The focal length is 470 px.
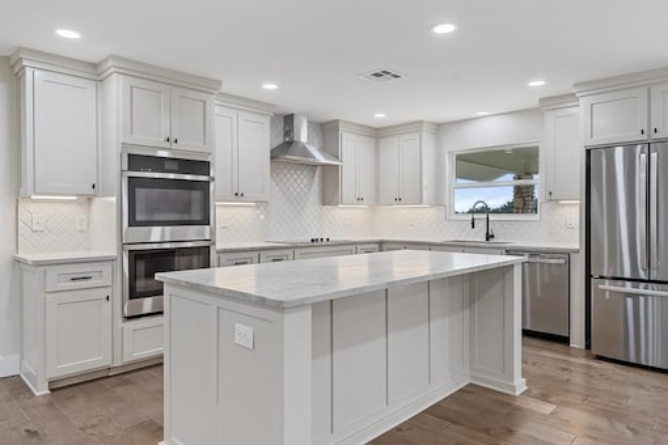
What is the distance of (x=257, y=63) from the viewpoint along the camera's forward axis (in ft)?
12.3

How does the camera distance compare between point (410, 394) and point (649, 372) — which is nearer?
point (410, 394)

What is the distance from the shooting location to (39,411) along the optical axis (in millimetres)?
3013

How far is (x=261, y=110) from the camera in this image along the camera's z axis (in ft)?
16.5

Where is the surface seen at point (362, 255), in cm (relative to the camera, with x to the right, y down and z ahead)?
(21, 24, 344)

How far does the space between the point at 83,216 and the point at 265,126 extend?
6.57 feet

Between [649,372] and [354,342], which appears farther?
[649,372]

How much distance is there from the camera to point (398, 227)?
6.64m

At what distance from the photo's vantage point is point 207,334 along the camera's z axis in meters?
2.12

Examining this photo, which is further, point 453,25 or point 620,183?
point 620,183

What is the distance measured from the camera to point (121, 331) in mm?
3670

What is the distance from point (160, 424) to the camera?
2.80 meters

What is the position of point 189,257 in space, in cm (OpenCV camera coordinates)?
(-123, 30, 405)

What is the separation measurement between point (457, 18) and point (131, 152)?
259 centimetres

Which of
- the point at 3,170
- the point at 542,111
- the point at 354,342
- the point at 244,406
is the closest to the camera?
the point at 244,406

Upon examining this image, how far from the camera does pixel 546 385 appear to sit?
3.37m

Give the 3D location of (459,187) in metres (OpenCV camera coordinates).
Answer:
(1.64, -0.45, 6.08)

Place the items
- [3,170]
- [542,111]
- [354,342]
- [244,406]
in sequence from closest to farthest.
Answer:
[244,406], [354,342], [3,170], [542,111]

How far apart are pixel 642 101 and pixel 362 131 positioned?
10.7 feet

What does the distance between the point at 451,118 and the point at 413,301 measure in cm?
349

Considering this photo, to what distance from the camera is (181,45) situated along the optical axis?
334cm

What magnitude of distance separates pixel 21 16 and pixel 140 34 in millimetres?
656

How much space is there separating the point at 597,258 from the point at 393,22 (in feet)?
8.86
